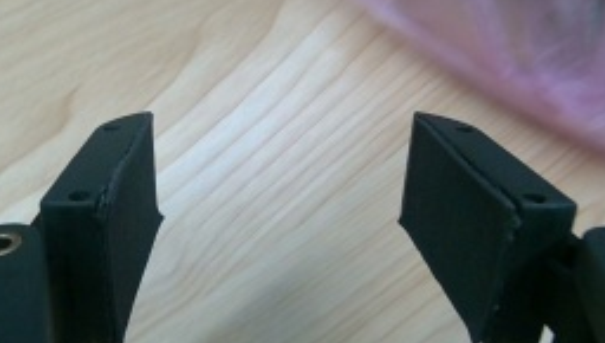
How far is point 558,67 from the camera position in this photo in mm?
184

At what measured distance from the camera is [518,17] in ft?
0.649

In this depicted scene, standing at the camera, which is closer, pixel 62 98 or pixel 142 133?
pixel 142 133

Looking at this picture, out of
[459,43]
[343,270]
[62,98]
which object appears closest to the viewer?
[343,270]

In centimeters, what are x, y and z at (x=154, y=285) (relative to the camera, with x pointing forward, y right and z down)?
(13.5, -4.0, 3.0)

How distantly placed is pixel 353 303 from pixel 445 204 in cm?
5.5

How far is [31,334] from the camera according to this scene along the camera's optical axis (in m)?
0.052

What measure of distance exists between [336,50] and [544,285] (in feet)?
0.401

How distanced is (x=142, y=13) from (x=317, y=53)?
6.8 centimetres

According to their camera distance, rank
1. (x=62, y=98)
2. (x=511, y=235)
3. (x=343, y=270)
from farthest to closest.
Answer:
1. (x=62, y=98)
2. (x=343, y=270)
3. (x=511, y=235)

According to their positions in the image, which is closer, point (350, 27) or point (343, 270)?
point (343, 270)

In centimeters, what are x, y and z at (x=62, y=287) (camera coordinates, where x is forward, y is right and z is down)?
(7.2, -3.5, 1.7)

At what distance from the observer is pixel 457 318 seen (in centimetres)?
13.8

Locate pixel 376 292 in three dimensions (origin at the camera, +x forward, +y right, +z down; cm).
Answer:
(14.0, 1.9, 3.2)

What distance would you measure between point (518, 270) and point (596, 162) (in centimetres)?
10.7

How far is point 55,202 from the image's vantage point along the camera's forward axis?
68mm

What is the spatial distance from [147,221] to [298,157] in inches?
2.84

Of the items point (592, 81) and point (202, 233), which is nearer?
point (202, 233)

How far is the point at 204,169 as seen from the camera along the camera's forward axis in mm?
154

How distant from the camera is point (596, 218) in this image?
0.511 ft

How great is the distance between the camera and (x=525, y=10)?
0.657ft

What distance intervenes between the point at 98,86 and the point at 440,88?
0.116 m

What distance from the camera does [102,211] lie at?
0.070m
